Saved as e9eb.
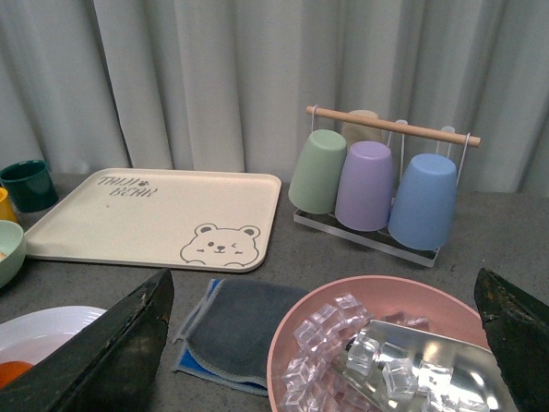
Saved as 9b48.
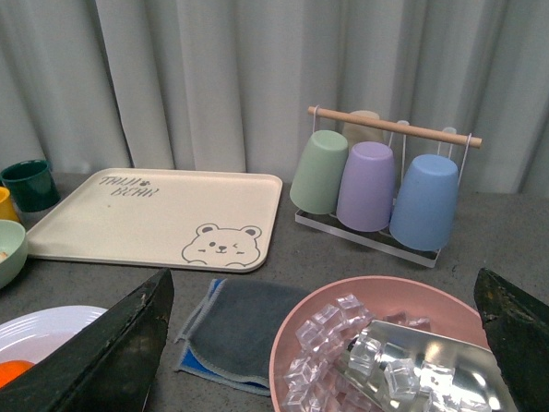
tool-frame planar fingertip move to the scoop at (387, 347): right: 8 cm; down: 20 cm
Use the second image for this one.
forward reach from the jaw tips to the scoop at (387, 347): 13 cm
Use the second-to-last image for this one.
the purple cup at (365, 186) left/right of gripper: right
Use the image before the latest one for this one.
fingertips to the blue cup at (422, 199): 37 cm
